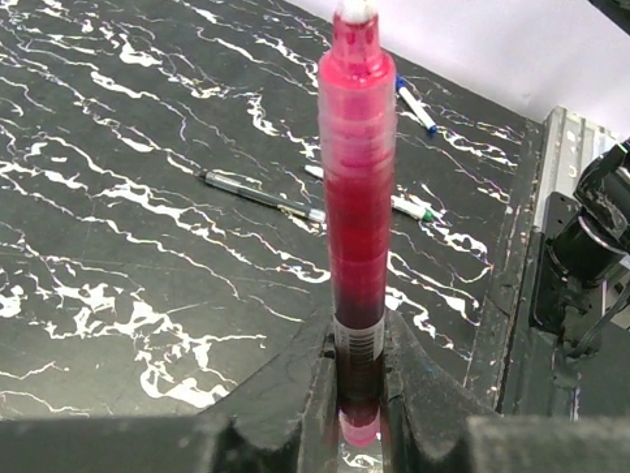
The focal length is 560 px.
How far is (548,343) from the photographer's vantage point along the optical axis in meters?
0.483

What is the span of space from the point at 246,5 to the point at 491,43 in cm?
31.5

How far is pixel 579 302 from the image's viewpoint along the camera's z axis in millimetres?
514

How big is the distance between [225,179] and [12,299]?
0.192 metres

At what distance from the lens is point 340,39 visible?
67 millimetres

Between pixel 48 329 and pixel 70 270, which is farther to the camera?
pixel 70 270

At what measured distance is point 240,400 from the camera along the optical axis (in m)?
0.087

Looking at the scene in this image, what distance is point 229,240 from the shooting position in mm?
472

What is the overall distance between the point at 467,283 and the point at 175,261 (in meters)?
0.256

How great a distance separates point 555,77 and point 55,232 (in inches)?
24.39

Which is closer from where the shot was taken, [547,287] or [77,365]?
[77,365]

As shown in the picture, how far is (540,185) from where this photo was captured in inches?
24.92

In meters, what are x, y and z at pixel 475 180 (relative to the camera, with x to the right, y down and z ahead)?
(0.177, -0.061, 0.607)

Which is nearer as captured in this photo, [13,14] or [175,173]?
[175,173]

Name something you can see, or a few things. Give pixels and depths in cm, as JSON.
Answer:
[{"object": "dark pen", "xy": [258, 197], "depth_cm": 50.6}, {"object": "magenta pen", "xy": [358, 190], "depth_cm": 8.0}]

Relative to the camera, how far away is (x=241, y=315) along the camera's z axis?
0.429 m

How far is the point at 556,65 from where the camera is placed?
71.0 cm

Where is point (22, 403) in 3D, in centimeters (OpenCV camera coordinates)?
(-17.5, 10.1, 35.3)
